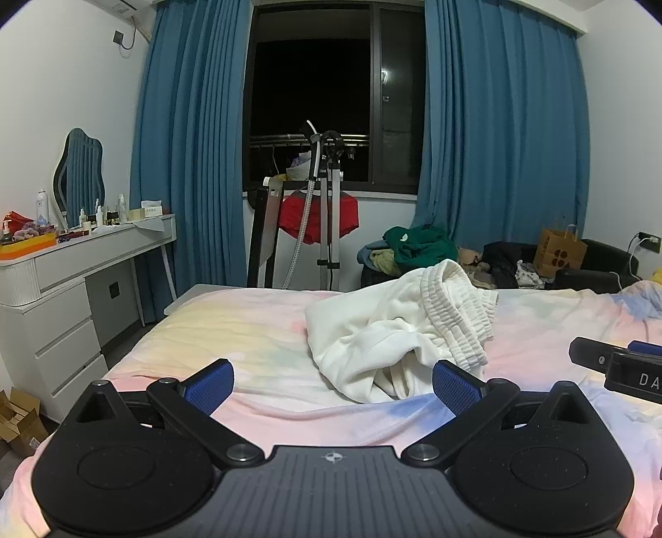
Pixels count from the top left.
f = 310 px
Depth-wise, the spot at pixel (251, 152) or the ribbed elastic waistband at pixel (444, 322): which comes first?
the ribbed elastic waistband at pixel (444, 322)
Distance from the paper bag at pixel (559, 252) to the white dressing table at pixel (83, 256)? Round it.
roughly 267 centimeters
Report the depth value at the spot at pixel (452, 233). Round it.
roughly 191 centimeters
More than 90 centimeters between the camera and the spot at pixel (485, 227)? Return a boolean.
true
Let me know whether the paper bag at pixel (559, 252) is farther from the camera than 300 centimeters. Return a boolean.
false
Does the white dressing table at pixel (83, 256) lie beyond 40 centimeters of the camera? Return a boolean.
true
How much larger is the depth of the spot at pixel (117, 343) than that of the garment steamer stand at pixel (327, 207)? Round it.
roughly 26 centimeters
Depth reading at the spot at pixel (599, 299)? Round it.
roughly 80 centimeters
